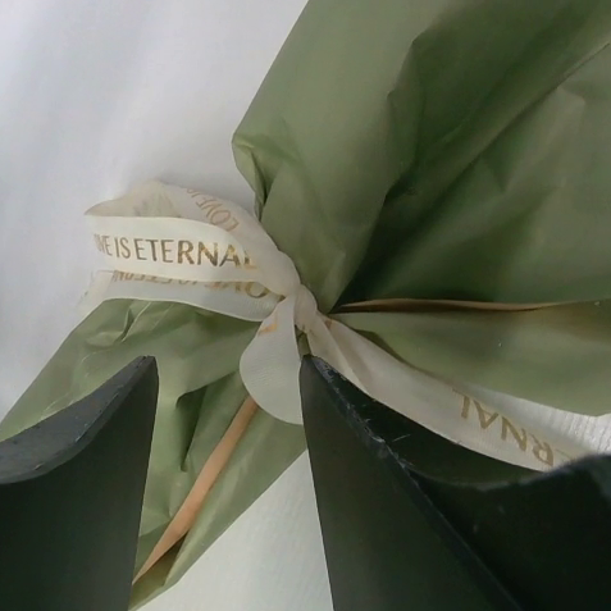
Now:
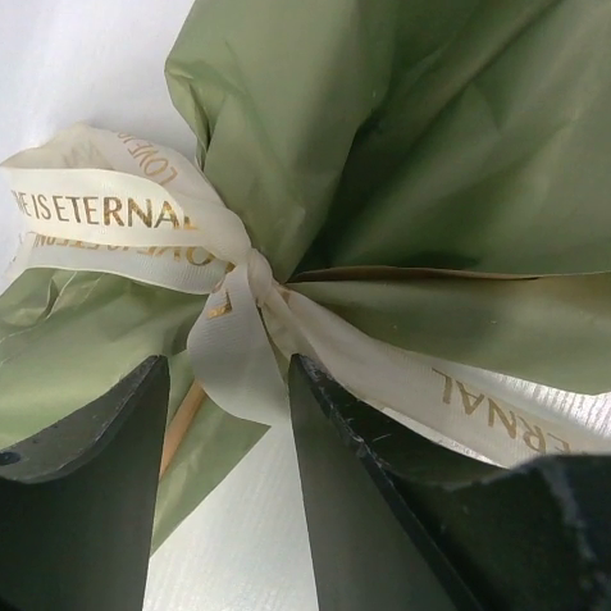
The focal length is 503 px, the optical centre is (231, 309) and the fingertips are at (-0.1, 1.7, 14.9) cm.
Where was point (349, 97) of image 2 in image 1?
[381, 166]
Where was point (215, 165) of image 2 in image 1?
[271, 217]
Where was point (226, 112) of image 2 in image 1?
[281, 174]
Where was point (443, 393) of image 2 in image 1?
[462, 410]
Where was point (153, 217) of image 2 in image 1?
[218, 257]
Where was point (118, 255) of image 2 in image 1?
[187, 288]
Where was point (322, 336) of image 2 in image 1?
[357, 358]
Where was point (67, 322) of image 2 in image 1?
[141, 343]
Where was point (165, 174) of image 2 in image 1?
[228, 224]
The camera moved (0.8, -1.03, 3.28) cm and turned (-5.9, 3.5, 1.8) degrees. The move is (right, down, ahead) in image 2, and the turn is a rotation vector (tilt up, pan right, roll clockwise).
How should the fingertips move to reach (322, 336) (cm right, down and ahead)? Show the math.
In image 1: (357, 358)
Lens distortion: small
With the camera's turn undone = (357, 358) rotated by (5.9, -3.5, -1.8) degrees = (325, 302)
Shift in y = 302 − 336 = -34 px
Pixels from centre = 302 − 309 = -7 px
Depth = (focal length × move down − pixels from centre × move ahead) ÷ shift = (503 × (-1.03) − (-7) × 3.28) ÷ (-34) = (-518.09 − (-22.96)) ÷ (-34) = -495.13 ÷ (-34) = 14.6 cm
Right of the camera = (x − centre x) × depth ÷ focal length = (322 − 231) × 14.6 ÷ 503 = 2.6 cm
Down from the camera = (y − centre y) × depth ÷ focal length = (336 − 309) × 14.6 ÷ 503 = 0.8 cm
Offset = (right, down, depth) − fingertips = (2.6, 0.8, 14.6) − (-0.1, 1.7, 14.9) = (2.7, -0.9, -0.3) cm
Between the fingers? maybe
